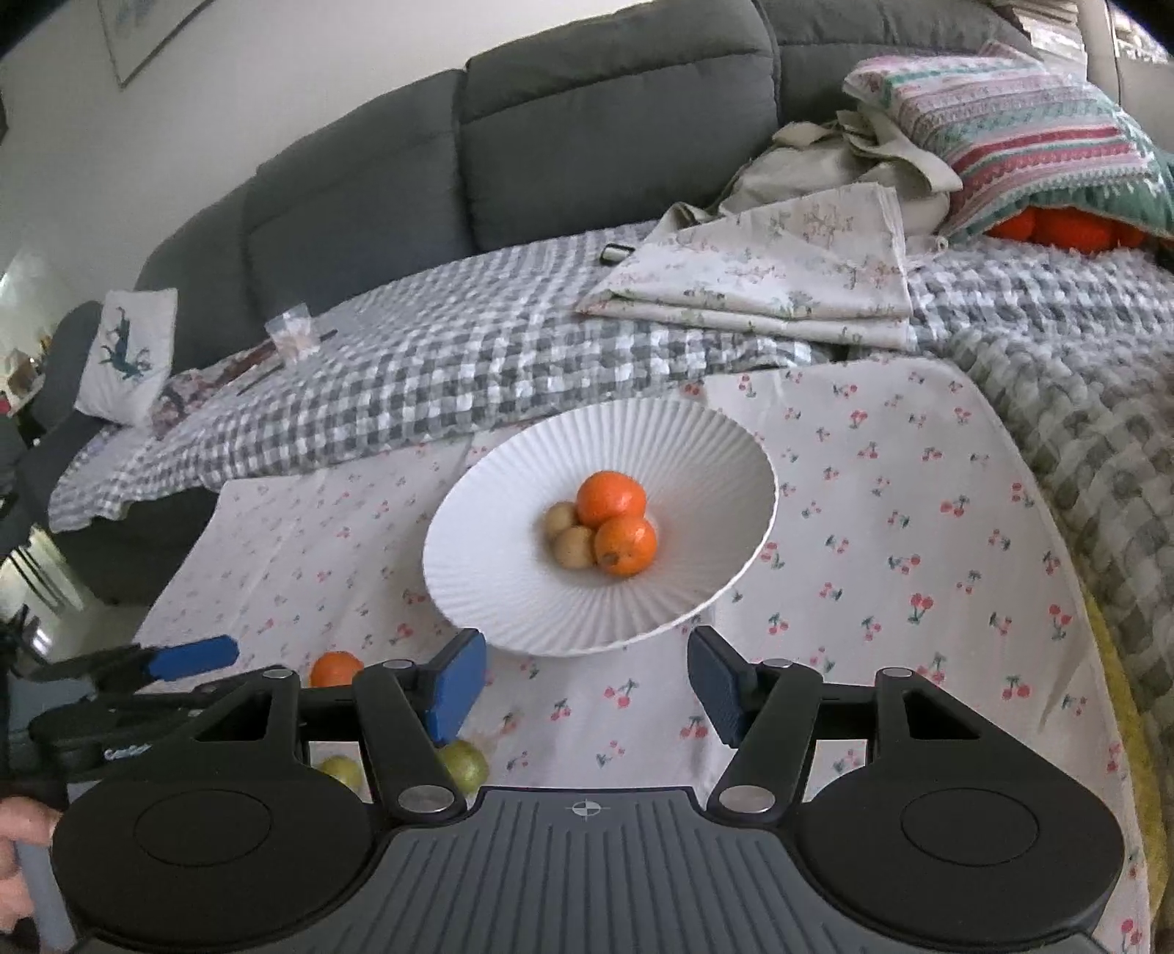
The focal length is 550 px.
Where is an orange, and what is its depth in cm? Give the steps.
Pixel: (609, 494)
Endpoints: (576, 505), (642, 488)
Size in the image = √((642 − 576)² + (505 − 488)²) = 68 px
Real size ≈ 4.1 cm
Depth = focal length × real size / size in the image = 550 × 4.1 / 68 = 33.2 cm
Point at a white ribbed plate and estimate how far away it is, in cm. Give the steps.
Pixel: (491, 571)
Endpoints: (428, 587), (771, 466)
Size in the image = √((771 − 428)² + (587 − 466)²) = 364 px
Real size ≈ 20.9 cm
Depth = focal length × real size / size in the image = 550 × 20.9 / 364 = 31.6 cm
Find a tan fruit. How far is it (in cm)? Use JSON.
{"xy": [572, 548], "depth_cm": 32.1}
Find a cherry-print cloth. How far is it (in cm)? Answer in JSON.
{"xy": [915, 548], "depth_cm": 26.0}
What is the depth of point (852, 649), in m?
0.238
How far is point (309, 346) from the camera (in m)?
0.723
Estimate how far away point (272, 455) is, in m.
0.573
